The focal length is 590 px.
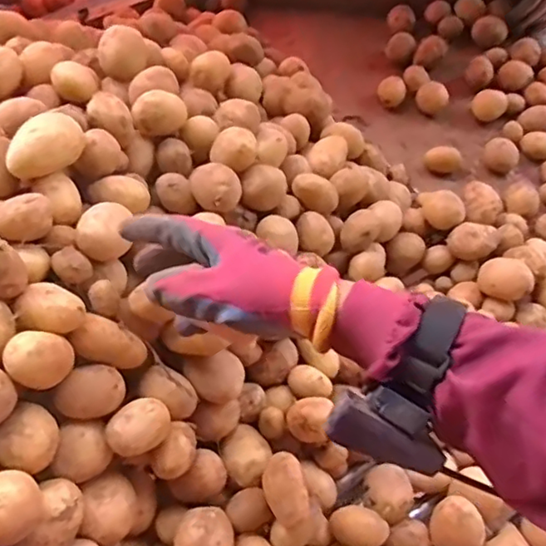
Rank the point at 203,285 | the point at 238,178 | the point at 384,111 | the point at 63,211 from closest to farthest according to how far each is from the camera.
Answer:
the point at 203,285
the point at 63,211
the point at 238,178
the point at 384,111

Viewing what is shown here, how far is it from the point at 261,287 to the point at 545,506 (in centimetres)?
20.2

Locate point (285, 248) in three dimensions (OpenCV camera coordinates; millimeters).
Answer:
(12, -25, 585)

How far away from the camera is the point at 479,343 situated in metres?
0.333

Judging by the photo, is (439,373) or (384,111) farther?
(384,111)

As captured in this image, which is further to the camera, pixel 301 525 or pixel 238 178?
pixel 238 178

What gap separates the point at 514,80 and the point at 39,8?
81.9 centimetres

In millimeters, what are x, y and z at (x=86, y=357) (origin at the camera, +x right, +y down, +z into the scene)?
(-147, 67, 459)

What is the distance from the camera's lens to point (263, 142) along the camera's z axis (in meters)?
0.615

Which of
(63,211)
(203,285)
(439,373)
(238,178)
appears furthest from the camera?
(238,178)

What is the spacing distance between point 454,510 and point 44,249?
40.9 centimetres

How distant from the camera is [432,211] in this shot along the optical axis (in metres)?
0.699

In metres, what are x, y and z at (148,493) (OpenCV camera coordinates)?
(-0.106, 0.187, 0.490)

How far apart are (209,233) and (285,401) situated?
0.222 meters

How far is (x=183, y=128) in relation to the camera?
0.597 metres

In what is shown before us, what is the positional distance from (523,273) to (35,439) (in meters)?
0.503

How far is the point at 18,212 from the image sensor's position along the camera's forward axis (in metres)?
0.450

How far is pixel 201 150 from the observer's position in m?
0.607

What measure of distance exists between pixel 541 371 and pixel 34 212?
374 mm

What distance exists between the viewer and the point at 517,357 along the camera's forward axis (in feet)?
1.062

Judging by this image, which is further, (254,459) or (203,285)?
(254,459)

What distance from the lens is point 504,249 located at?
2.212 feet

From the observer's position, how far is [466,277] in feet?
2.228
